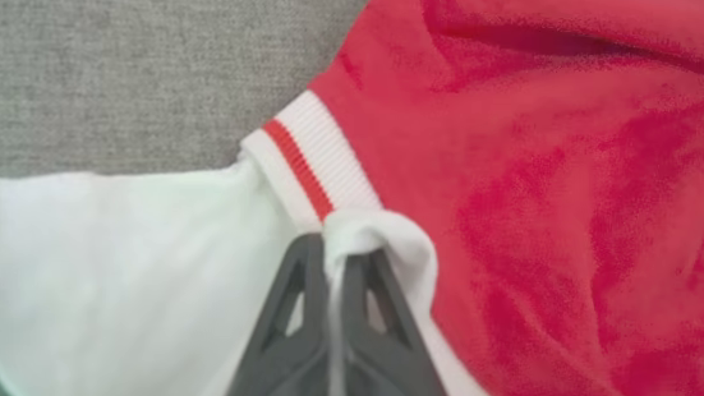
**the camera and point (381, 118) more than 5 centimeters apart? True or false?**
true

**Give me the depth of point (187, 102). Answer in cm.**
about 12.6 centimeters

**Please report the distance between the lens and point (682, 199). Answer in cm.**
about 14.6 centimeters

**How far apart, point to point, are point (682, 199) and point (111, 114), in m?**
about 0.128 meters

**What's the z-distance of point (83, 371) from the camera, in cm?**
about 9.9 centimeters

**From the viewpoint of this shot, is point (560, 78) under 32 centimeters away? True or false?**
true

